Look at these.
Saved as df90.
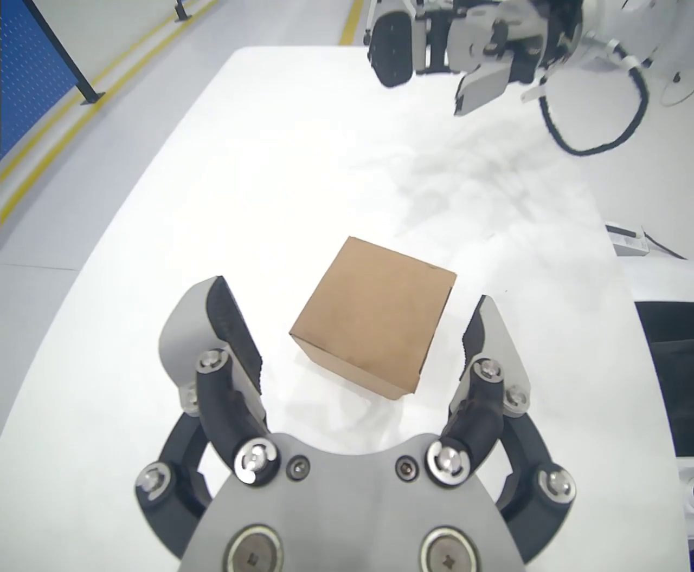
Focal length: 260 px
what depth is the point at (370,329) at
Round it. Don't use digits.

fifteen centimetres

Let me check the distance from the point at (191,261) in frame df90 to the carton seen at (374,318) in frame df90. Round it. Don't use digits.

twenty-two centimetres

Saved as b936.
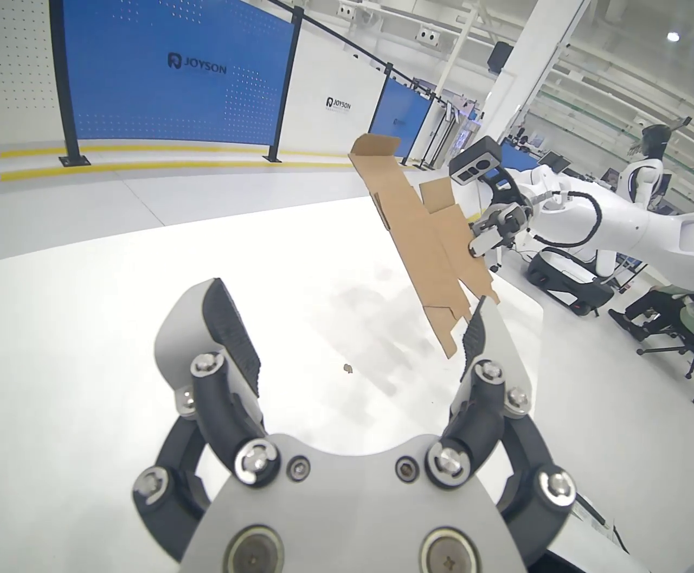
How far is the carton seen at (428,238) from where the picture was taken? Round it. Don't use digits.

twenty-eight centimetres

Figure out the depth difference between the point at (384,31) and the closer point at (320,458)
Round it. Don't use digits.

four hundred forty-three centimetres

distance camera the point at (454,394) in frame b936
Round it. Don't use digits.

thirty-five centimetres

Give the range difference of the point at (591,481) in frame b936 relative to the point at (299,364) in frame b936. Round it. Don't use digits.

seventy-five centimetres

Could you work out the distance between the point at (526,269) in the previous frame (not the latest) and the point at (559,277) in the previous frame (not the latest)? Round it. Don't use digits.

three centimetres

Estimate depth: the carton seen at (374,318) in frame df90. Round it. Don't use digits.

sixteen centimetres

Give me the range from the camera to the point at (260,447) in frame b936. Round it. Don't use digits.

six centimetres

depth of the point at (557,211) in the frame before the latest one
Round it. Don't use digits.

thirty centimetres

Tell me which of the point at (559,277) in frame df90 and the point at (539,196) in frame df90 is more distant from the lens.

the point at (539,196) in frame df90

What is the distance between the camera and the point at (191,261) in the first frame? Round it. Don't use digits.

twenty-seven centimetres

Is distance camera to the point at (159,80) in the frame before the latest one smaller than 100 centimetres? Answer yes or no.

no

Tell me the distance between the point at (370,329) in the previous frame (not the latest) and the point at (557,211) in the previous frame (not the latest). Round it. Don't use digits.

thirty centimetres

